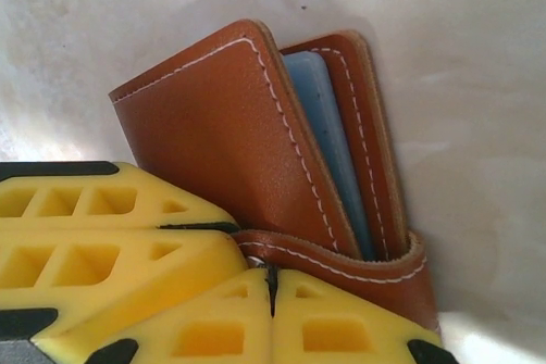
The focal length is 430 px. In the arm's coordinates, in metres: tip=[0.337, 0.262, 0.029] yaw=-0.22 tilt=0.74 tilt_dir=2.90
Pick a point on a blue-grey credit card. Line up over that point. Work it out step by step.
Blue-grey credit card: pixel (307, 66)
Spot straight below the gripper: (326, 248)
Offset right in the picture ~ -0.001 m
Offset up in the picture ~ 0.049 m
Picture right, in the arm's axes = (cos(yaw), sin(yaw)) = (cos(-0.22), sin(-0.22)) = (0.976, -0.218)
Picture up, in the arm's axes = (-sin(yaw), cos(yaw)) = (0.218, 0.976)
Move = offset right * picture right + offset up * picture up = -0.001 * (0.976, -0.218) + 0.049 * (0.218, 0.976) = (0.010, 0.048) m
New position = tip + move = (0.337, 0.262) + (0.010, 0.048) = (0.347, 0.310) m
Length of the move = sqrt(0.010**2 + 0.048**2) = 0.049 m
Lined up before moving (within 0.02 m)? 0.049 >= 0.02, so no
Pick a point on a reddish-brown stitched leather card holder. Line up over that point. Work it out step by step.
Reddish-brown stitched leather card holder: pixel (212, 120)
Spot straight below the gripper: (326, 248)
Offset right in the picture ~ -0.019 m
Offset up in the picture ~ 0.036 m
Picture right, in the arm's axes = (cos(yaw), sin(yaw)) = (cos(-0.22), sin(-0.22)) = (0.976, -0.218)
Picture up, in the arm's axes = (-sin(yaw), cos(yaw)) = (0.218, 0.976)
Move = offset right * picture right + offset up * picture up = -0.019 * (0.976, -0.218) + 0.036 * (0.218, 0.976) = (-0.011, 0.039) m
New position = tip + move = (0.337, 0.262) + (-0.011, 0.039) = (0.326, 0.301) m
Length of the move = sqrt((-0.011)**2 + 0.039**2) = 0.041 m
Lined up before moving (within 0.02 m)? 0.041 >= 0.02, so no
